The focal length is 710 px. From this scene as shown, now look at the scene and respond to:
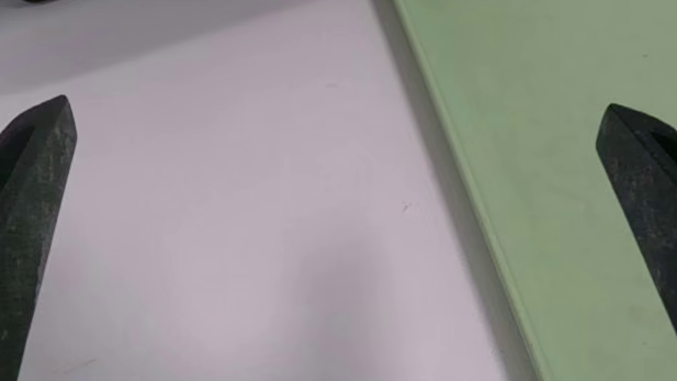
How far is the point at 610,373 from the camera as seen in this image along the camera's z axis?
225mm

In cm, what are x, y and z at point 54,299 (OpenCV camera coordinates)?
(-10.6, 4.0, 25.8)

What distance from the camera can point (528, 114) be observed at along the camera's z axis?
26.7cm

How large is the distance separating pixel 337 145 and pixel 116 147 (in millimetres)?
91

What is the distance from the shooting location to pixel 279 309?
247 mm

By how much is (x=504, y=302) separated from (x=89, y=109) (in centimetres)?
18.4

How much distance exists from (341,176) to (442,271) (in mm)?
51

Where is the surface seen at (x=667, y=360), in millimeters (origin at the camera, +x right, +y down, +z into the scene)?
(99, 51, 225)

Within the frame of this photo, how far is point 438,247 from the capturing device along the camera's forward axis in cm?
25.0

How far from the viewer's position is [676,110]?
0.26 m

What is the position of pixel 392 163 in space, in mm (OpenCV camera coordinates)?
(19, -11, 267)

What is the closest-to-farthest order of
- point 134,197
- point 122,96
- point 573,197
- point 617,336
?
point 617,336, point 573,197, point 134,197, point 122,96

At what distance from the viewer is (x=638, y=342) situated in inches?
8.97

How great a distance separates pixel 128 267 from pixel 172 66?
9.2 centimetres

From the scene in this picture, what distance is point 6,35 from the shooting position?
0.32m

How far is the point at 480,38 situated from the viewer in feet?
0.93

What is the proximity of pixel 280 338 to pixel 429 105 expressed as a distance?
0.10 m

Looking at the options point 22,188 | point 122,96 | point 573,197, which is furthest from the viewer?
point 122,96

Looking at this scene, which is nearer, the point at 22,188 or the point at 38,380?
the point at 22,188

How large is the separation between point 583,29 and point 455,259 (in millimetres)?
108

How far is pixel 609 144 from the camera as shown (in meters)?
0.12

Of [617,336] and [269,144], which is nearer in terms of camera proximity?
[617,336]

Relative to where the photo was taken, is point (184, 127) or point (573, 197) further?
point (184, 127)
